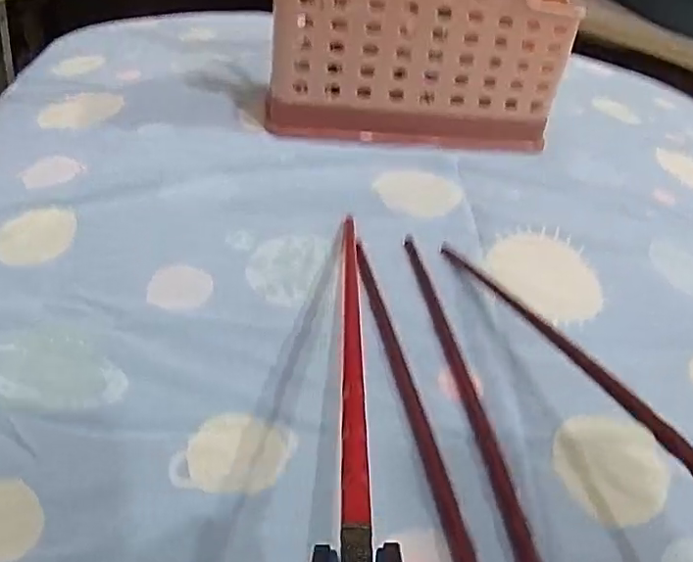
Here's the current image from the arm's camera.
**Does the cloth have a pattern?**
Yes, the cloth is patterned.

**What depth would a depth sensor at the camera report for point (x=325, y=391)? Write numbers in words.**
Twenty-three centimetres

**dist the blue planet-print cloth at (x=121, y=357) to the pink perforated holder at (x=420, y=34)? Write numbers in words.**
Twenty-four centimetres

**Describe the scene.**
Several long, thin reddish sticks that look like chopsticks point towards a basket with holes in its side. They are above a light blue cloth printed with pale round shapes, and dark gripper tips show at the bottom edge.

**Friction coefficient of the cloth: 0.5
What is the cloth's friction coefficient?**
The cloth's friction coefficient is 0.5.

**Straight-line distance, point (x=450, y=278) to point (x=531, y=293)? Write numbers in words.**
Four centimetres

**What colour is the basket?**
The basket is pink.

